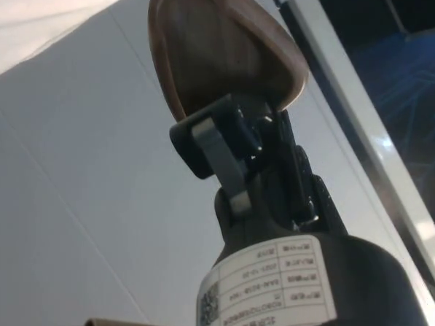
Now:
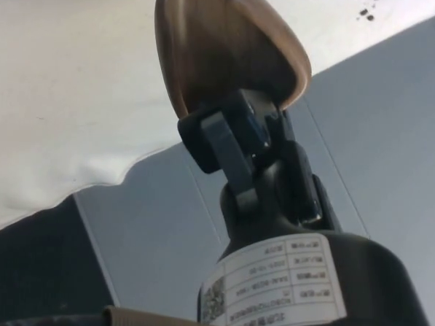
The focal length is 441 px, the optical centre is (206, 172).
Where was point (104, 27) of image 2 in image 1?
out of view
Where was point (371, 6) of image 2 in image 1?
out of view
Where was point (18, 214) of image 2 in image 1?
out of view
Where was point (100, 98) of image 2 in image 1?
out of view
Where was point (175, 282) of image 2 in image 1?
[13, 239]
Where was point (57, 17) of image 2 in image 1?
out of view
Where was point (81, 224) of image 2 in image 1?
out of view
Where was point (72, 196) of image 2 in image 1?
out of view
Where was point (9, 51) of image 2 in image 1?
out of view
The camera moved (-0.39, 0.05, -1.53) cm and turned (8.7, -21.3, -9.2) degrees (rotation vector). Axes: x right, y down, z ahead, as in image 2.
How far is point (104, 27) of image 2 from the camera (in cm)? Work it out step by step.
Match in image 1: out of view, so can't triangulate
Depth ≈ 30.1 cm
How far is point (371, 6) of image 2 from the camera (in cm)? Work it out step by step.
Match in image 1: out of view, so can't triangulate
Depth ≈ 48.1 cm
